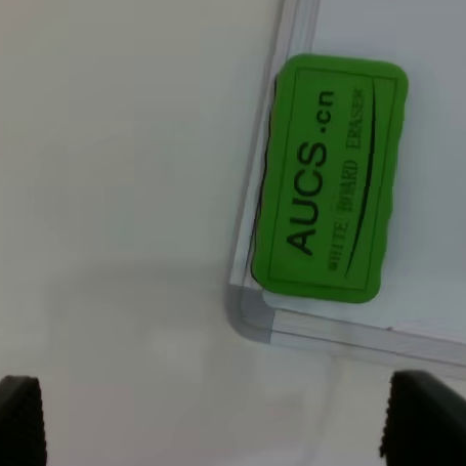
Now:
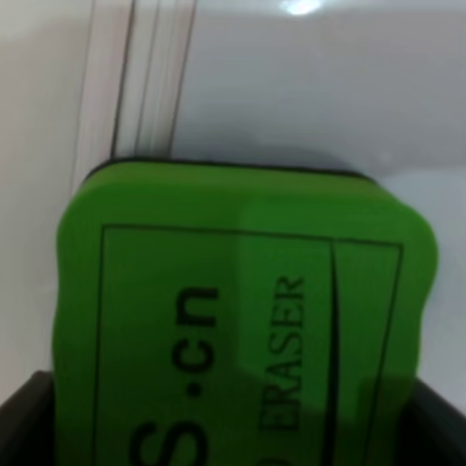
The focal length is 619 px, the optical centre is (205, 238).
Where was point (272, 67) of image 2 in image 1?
[352, 9]
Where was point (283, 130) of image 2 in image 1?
[357, 34]
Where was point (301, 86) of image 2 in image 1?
[364, 17]
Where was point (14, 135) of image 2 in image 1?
[250, 36]
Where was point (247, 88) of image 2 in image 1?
[342, 17]
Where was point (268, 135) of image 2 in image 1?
[351, 36]
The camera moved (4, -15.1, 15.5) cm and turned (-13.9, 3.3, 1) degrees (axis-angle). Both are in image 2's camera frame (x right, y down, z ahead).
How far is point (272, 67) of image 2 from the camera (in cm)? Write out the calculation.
In image 1: (352, 9)
Lens distortion: small
Corrected for the turn = (352, 9) rotated by (13.9, -3.3, -1) degrees = (326, -181)
Shift in y = -181 - 67 = -248 px
Pixels from centre = -181 - 238 = -419 px
Depth = (focal length * move down - pixels from centre * move ahead) / shift = (619 * (-15.1) - (-419) * 15.5) / (-248) = (-9346.9 - (-6494.5)) / (-248) = -2852.4 / (-248) = 11.5 cm
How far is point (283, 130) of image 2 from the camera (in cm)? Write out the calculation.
In image 1: (357, 34)
Lens distortion: small
Corrected for the turn = (357, 34) rotated by (13.9, -3.3, -1) degrees = (330, -149)
Shift in y = -149 - 130 = -279 px
Pixels from centre = -149 - 238 = -387 px
Depth = (focal length * move down - pixels from centre * move ahead) / shift = (619 * (-15.1) - (-387) * 15.5) / (-279) = (-9346.9 - (-5998.5)) / (-279) = -3348.4 / (-279) = 12.0 cm
